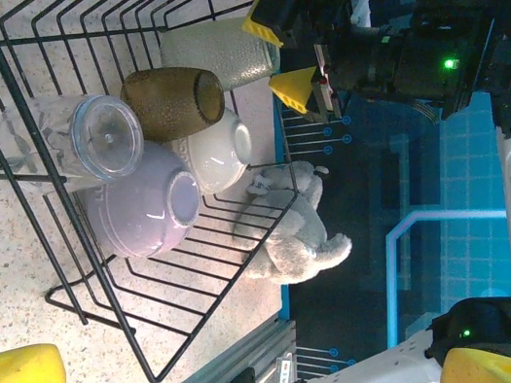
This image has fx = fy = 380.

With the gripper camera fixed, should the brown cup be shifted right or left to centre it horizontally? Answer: right
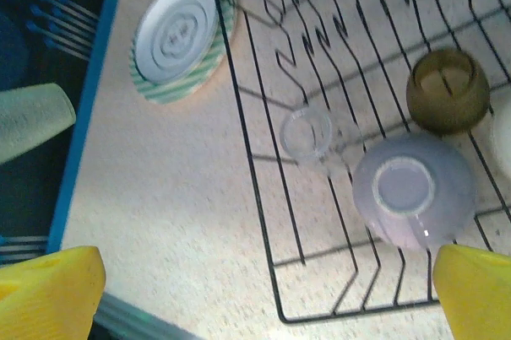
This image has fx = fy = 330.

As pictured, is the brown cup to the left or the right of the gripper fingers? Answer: right
